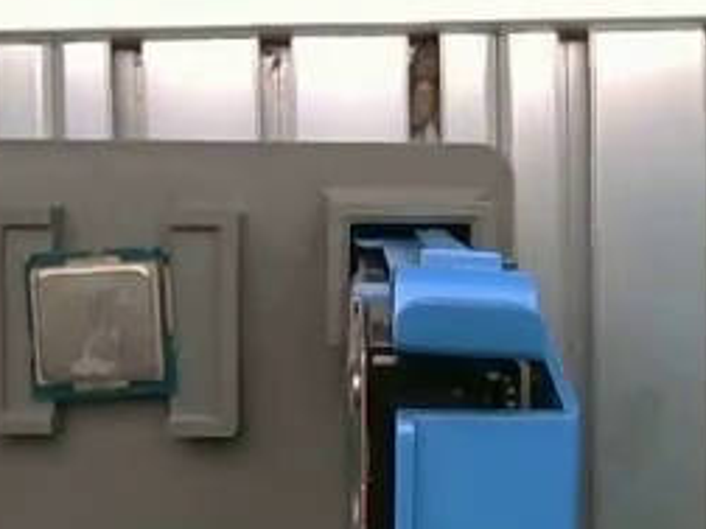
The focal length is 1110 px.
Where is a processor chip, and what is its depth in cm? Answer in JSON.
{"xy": [99, 320], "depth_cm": 27.9}
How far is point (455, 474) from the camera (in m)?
0.12
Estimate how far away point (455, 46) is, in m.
0.30
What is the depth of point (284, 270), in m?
0.29
